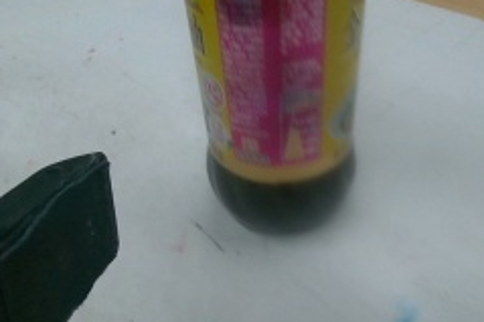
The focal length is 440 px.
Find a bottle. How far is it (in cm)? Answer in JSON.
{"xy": [286, 84], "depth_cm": 14.1}
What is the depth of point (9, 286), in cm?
5.7
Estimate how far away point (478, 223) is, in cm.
19.6
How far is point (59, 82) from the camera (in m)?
0.290
